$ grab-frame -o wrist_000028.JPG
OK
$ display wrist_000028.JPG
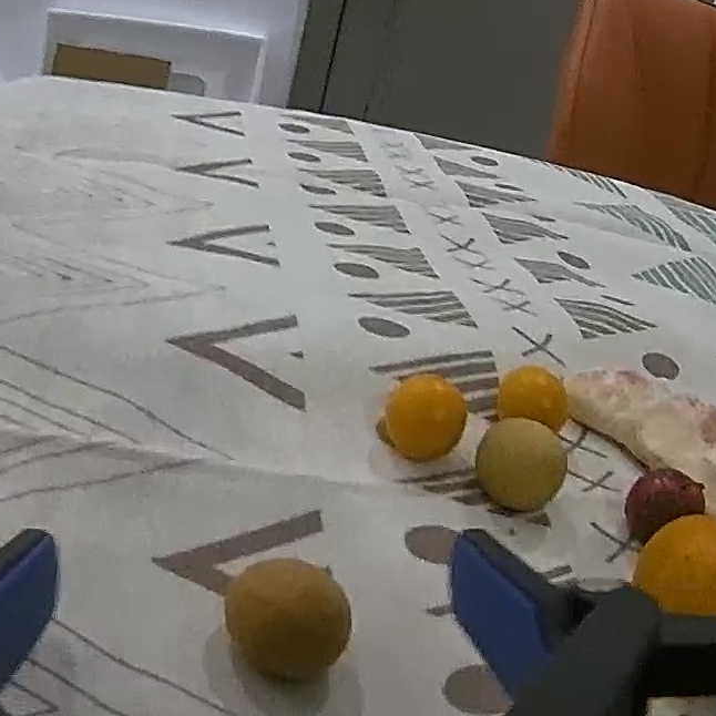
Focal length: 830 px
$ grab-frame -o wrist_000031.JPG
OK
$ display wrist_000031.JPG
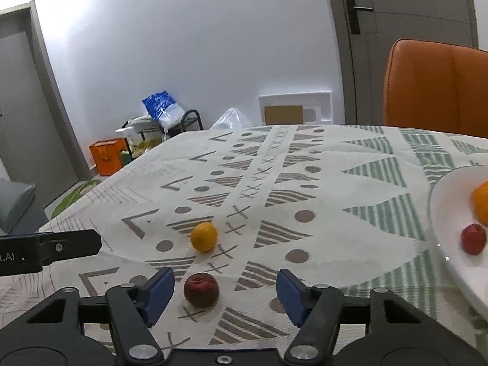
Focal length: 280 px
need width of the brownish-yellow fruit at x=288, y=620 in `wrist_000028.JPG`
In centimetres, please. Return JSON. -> {"estimate_cm": 2.6}
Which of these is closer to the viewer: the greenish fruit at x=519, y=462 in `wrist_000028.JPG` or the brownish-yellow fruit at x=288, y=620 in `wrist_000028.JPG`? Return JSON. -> {"estimate": "brownish-yellow fruit"}
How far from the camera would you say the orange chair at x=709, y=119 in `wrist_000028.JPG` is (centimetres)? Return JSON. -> {"estimate_cm": 79.0}
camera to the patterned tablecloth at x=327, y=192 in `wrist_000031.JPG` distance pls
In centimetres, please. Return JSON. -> {"estimate_cm": 26.5}
